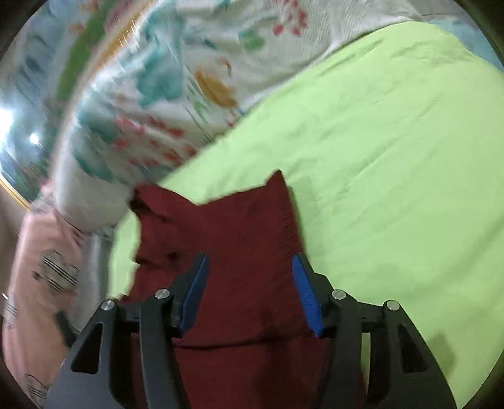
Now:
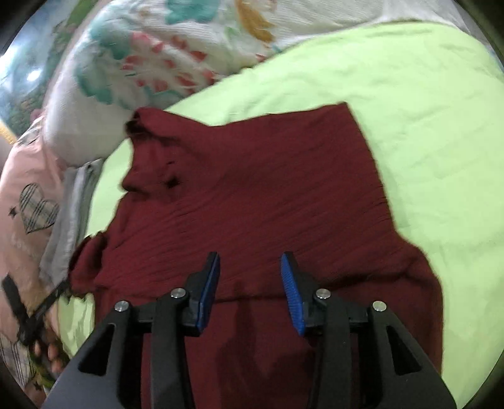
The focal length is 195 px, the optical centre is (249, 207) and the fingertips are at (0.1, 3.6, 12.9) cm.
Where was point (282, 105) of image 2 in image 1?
[247, 179]
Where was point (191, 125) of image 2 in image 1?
[181, 204]
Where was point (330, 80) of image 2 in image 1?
[284, 146]
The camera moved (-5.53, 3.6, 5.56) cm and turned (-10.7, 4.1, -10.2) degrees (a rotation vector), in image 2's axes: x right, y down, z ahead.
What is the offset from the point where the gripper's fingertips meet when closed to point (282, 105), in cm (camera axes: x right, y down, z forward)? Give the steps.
Match in image 1: (247, 179)
Lens distortion: too large to triangulate
Depth ≈ 22.8 cm
Right of the camera ≈ 4.3 cm
Down from the camera ≈ -13.4 cm
From the fingertips = (right, down, depth) − fingertips = (4.3, -13.4, 22.8) − (0.1, 3.6, 12.9) = (4.2, -17.0, 9.9) cm
If I closed now, would that point be between the fingertips? no
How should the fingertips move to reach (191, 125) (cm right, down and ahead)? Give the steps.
Match in image 1: (181, 204)
Lens distortion: too large to triangulate
Depth ≈ 28.0 cm
Right of the camera ≈ -9.2 cm
Down from the camera ≈ -13.0 cm
From the fingertips = (right, down, depth) − fingertips = (-9.2, -13.0, 28.0) − (0.1, 3.6, 12.9) = (-9.3, -16.6, 15.1) cm
If I closed now, would that point be between the fingertips? no
